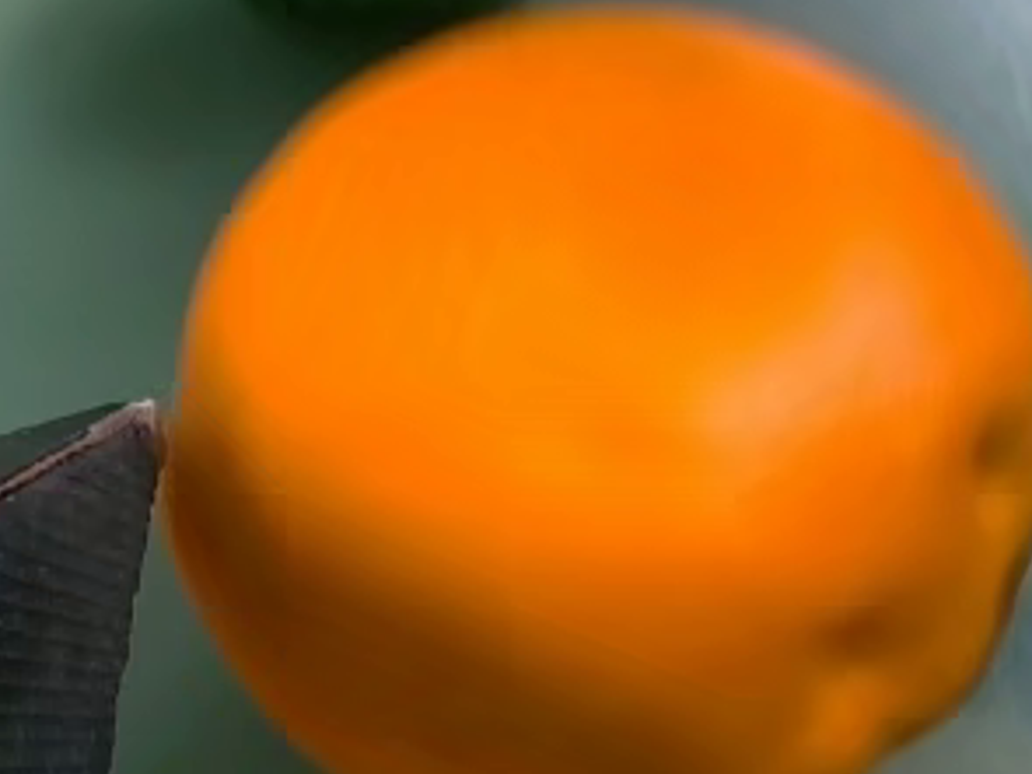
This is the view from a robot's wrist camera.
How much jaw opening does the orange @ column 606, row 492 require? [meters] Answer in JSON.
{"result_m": 0.06}

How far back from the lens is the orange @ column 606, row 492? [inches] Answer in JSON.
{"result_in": 3}

